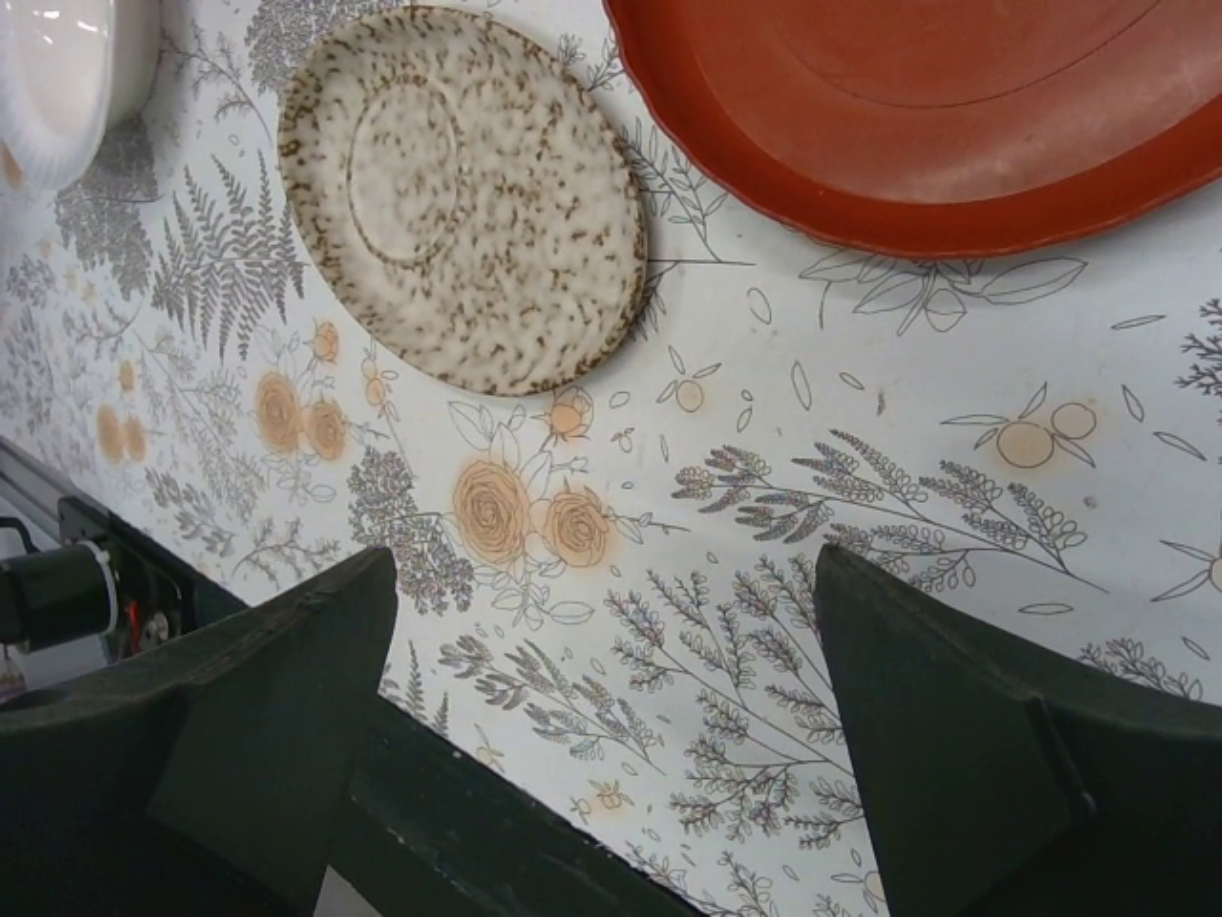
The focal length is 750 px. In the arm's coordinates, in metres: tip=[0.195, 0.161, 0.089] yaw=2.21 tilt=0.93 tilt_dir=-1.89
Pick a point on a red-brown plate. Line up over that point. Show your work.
Red-brown plate: pixel (919, 128)
Going straight down, the gripper lands at: (775, 501)
Gap right in the image ≈ 0.035 m
Gap up in the image ≈ 0.092 m
Image right, in the arm's axes = (cos(yaw), sin(yaw)) = (cos(2.21), sin(2.21)) = (-0.597, 0.803)
Image up, in the arm's axes = (-sin(yaw), cos(yaw)) = (-0.803, -0.597)
Move = gap right × image right + gap up × image up = 0.035 × (-0.597, 0.803) + 0.092 × (-0.803, -0.597) = (-0.095, -0.027) m
New position = tip + move = (0.195, 0.161) + (-0.095, -0.027) = (0.100, 0.134) m
Distance to move = √((-0.095)² + (-0.027)²) = 0.099 m
Already lined up (within 0.02 m)? 0.099 ≥ 0.02, so no
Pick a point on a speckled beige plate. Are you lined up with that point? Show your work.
Speckled beige plate: pixel (461, 182)
Going straight down, the gripper lands at: (775, 501)
Gap right in the image ≈ -0.115 m
Gap up in the image ≈ 0.098 m
Image right, in the arm's axes = (cos(yaw), sin(yaw)) = (cos(2.21), sin(2.21)) = (-0.597, 0.803)
Image up, in the arm's axes = (-sin(yaw), cos(yaw)) = (-0.803, -0.597)
Move = gap right × image right + gap up × image up = -0.115 × (-0.597, 0.803) + 0.098 × (-0.803, -0.597) = (-0.010, -0.151) m
New position = tip + move = (0.195, 0.161) + (-0.010, -0.151) = (0.185, 0.010) m
Distance to move = √((-0.010)² + (-0.151)²) = 0.151 m
Lined up (within 0.02 m)? 0.151 ≥ 0.02, so no
